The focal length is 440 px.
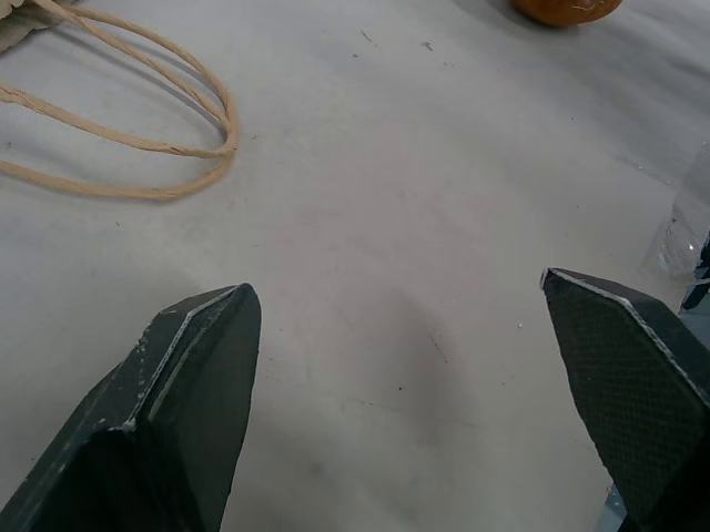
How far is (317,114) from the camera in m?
0.18

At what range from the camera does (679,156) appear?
25.4 centimetres

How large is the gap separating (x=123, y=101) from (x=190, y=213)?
53 mm

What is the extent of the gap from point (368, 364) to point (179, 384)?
0.07 meters

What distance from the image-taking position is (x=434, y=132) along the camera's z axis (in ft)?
0.64

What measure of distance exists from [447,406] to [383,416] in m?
0.02

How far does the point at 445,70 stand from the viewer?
0.23 metres

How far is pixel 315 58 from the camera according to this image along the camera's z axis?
7.87 inches

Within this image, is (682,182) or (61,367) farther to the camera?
(682,182)

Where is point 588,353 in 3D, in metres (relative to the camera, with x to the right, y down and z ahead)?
(0.044, 0.016, 0.081)

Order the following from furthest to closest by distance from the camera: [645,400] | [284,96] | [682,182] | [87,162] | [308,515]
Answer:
1. [682,182]
2. [284,96]
3. [87,162]
4. [308,515]
5. [645,400]

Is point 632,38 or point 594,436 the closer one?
point 594,436

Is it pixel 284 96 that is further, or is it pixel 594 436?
pixel 284 96

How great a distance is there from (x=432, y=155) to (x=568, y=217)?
66 millimetres

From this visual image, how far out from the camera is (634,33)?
1.123 feet

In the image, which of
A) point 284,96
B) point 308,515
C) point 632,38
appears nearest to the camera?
point 308,515

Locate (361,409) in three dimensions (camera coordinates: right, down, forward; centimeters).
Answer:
(0.2, 3.9, 11.8)

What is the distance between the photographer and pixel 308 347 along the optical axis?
12.4 cm

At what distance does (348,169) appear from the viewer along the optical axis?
16.8 centimetres

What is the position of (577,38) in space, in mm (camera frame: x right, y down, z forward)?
(157, -162, 307)

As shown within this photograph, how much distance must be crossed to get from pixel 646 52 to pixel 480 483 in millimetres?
358

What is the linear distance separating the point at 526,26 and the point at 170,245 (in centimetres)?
28.4

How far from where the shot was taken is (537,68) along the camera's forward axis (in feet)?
0.86
